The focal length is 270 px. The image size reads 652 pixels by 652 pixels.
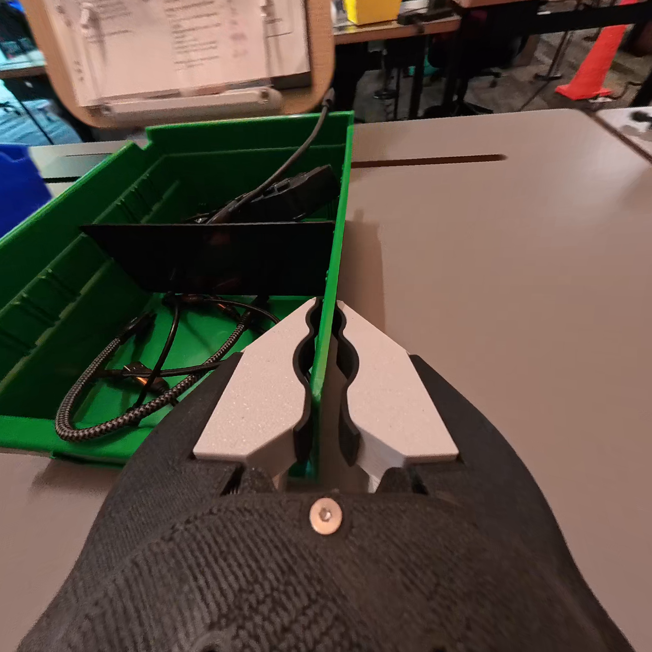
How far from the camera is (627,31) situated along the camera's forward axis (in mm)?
3056

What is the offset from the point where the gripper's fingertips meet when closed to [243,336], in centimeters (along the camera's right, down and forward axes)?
(-6.9, 2.3, 7.7)

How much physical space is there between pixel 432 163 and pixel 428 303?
267mm

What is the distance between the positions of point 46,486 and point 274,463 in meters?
0.213

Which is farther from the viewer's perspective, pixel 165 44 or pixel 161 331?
pixel 165 44

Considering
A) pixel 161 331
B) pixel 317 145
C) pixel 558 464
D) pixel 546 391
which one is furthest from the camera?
pixel 317 145

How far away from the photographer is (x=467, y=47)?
138.6 cm

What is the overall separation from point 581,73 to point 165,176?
11.612ft

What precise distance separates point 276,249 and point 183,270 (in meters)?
0.089

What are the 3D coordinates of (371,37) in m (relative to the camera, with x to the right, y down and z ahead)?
(0.191, -1.206, 1.142)

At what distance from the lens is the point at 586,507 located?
0.147 metres

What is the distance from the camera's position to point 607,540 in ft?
0.454

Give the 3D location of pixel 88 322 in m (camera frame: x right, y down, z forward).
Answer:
(-0.185, -0.003, 0.213)

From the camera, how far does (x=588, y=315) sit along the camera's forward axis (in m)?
0.218

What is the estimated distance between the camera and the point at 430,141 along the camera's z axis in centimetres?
43.4

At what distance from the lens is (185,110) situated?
31.7 cm

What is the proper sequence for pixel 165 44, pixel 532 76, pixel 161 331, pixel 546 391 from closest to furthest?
pixel 546 391, pixel 161 331, pixel 165 44, pixel 532 76

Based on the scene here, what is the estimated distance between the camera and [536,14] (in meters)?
1.125

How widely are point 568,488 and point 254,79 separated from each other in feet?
1.476

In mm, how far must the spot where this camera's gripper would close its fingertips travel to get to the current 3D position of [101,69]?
414

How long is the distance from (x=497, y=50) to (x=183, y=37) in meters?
2.058

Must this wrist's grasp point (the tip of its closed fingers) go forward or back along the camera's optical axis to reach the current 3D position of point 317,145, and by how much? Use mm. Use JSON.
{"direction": "forward", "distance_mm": 117}

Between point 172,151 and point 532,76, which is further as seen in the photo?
point 532,76

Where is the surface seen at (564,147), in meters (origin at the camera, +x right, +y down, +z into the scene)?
(0.334, -0.250, 0.383)

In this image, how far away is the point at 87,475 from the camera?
180 mm

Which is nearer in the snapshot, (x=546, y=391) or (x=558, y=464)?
(x=558, y=464)

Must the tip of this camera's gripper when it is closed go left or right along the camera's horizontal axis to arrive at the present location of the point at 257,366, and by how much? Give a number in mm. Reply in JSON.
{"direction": "left", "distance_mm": 22}
